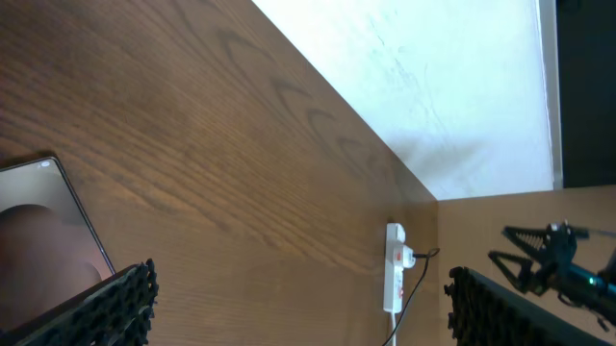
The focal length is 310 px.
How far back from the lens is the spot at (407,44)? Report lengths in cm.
53.3 centimeters
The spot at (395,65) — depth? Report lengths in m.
0.585 meters
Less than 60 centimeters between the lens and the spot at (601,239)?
No
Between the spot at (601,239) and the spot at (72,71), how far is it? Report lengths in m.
1.194 meters
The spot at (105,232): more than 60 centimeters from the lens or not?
No
